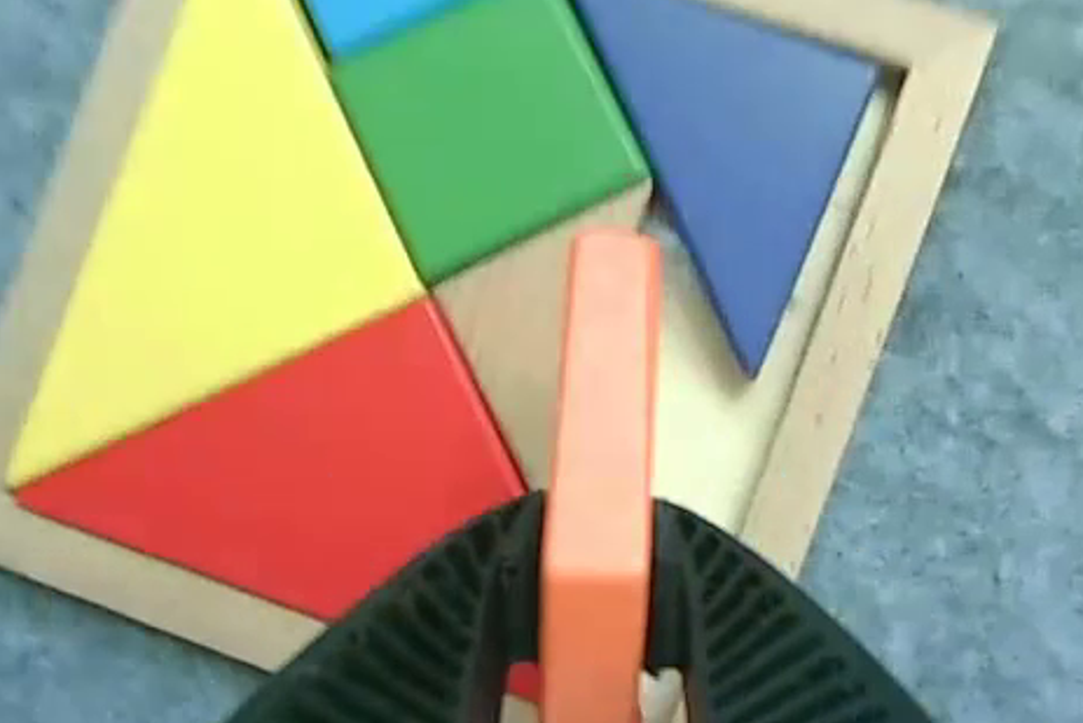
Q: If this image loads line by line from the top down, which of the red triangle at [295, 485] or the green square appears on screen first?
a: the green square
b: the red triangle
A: a
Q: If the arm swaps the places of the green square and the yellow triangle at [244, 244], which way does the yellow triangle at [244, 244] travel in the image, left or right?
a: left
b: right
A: b
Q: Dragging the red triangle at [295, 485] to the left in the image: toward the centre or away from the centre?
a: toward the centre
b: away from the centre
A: b
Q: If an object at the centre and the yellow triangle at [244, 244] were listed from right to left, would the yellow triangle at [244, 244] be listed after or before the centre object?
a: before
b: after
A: b
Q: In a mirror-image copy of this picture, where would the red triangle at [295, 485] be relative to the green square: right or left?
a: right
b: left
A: a
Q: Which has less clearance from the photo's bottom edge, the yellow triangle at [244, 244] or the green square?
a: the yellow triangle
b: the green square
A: a
